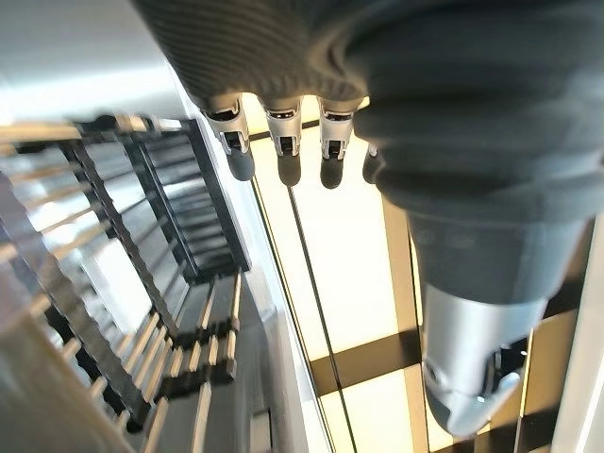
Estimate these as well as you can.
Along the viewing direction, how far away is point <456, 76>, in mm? Its depth is about 49 mm.
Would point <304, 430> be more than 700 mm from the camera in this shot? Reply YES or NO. NO
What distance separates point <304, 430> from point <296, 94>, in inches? About 12.2 in.
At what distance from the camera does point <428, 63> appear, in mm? Roughly 50 mm from the viewpoint.
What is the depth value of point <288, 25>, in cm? It's 6.2 cm away.
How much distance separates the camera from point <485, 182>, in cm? The camera is 5.4 cm from point <485, 182>.
